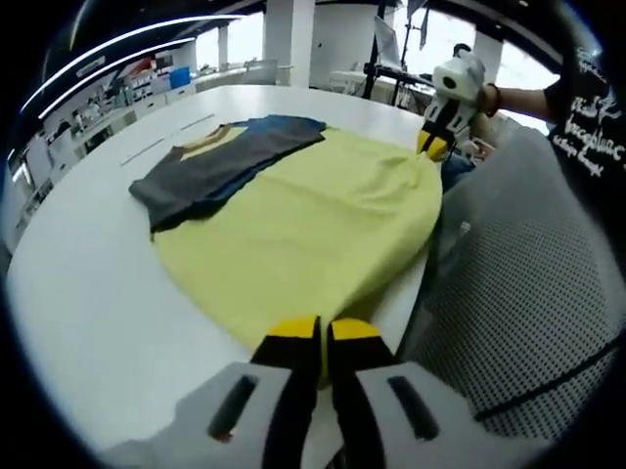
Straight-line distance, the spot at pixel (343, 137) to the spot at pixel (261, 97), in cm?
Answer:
46.8
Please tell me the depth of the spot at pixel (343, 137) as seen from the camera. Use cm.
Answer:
34.3
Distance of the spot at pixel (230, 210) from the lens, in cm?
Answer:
20.2
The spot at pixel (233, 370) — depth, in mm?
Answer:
57
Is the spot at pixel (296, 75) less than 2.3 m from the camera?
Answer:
Nope.
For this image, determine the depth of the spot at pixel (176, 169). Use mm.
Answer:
253
